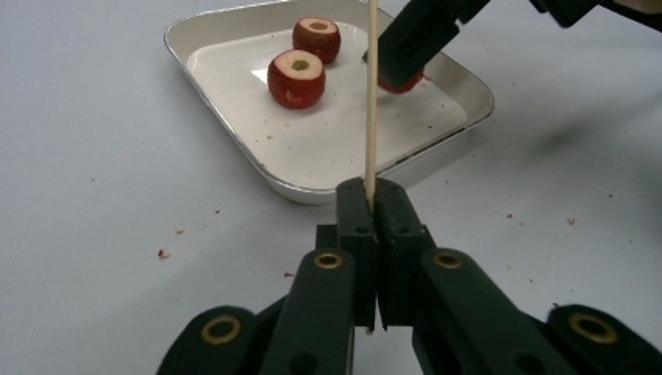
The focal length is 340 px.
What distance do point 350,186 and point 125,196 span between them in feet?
0.323

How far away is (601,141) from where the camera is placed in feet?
0.719

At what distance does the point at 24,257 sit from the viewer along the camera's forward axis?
11.7 cm

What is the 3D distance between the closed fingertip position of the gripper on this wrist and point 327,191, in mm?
23

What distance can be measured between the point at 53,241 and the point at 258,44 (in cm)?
15.8

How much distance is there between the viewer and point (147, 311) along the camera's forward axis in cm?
11.2

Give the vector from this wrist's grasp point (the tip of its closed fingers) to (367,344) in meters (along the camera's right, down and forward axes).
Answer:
(0.003, 0.047, 0.004)

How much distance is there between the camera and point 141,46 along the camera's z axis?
20.4 centimetres

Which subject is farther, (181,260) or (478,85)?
(478,85)

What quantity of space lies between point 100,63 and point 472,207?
21.4cm

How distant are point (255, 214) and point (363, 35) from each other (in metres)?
0.172

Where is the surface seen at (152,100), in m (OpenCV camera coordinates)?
(-0.093, -0.045, 0.176)

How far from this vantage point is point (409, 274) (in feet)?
0.244

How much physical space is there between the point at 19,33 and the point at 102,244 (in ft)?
0.521

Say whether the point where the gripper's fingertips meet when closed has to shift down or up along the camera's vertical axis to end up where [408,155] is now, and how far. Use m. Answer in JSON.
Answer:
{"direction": "up", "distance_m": 0.022}

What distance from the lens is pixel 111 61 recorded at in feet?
0.623

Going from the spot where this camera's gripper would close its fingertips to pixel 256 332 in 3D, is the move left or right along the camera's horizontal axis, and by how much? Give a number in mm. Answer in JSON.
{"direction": "left", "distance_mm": 22}

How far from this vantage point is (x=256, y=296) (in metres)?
0.122

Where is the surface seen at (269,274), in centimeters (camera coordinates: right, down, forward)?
(-2.3, 3.3, 12.8)

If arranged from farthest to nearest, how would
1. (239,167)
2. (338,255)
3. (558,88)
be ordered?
(558,88) > (239,167) > (338,255)

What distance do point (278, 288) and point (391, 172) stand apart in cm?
8.0

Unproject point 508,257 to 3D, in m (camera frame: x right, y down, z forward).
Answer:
(0.079, 0.031, 0.150)

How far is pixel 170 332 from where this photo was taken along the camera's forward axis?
0.360ft

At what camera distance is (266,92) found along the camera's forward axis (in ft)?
0.621

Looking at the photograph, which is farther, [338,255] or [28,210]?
[28,210]

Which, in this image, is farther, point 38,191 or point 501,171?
point 501,171

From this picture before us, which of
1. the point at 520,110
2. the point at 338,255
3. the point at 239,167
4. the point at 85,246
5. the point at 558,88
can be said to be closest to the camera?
the point at 338,255
